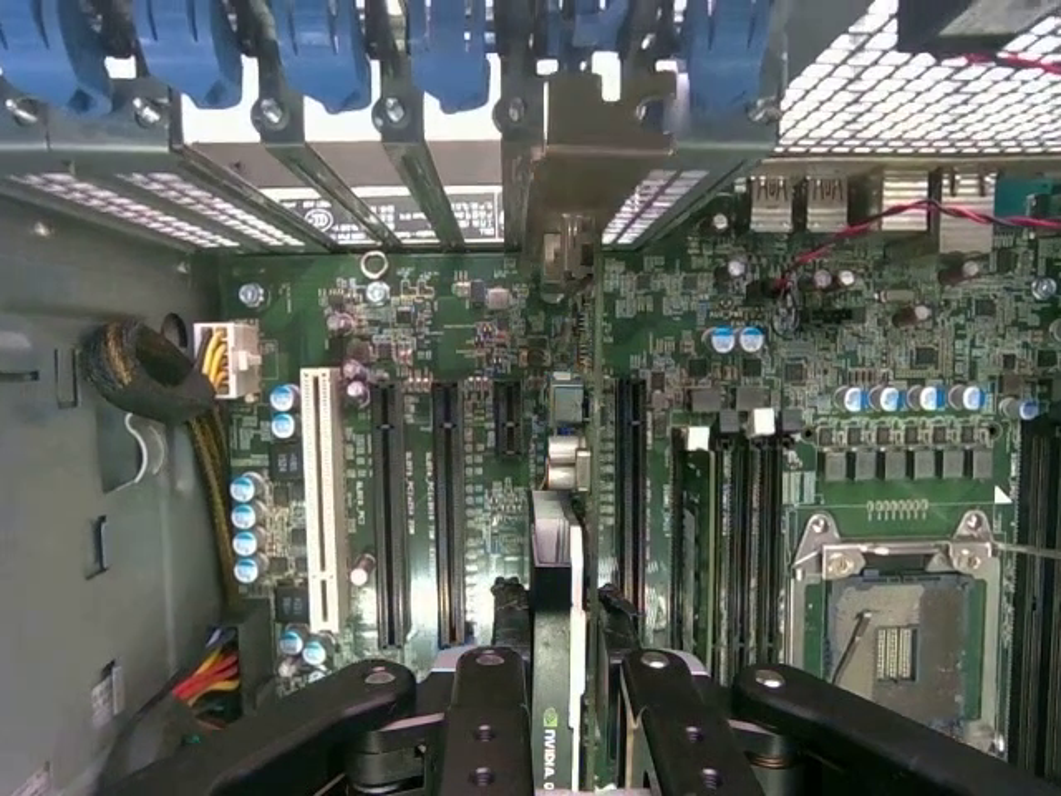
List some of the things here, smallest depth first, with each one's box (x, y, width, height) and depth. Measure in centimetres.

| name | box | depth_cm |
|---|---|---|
| blue plastic clip | [0, 0, 113, 116] | 9.4 |
| blue plastic clip | [133, 0, 109, 109] | 9.5 |
| blue plastic clip | [270, 0, 101, 113] | 9.6 |
| blue plastic clip | [681, 0, 92, 116] | 9.6 |
| blue plastic clip | [408, 0, 83, 113] | 9.9 |
| red wire | [963, 53, 98, 22] | 11.2 |
| black sleeved cable | [83, 320, 156, 285] | 15.7 |
| green motherboard | [216, 229, 845, 524] | 22.6 |

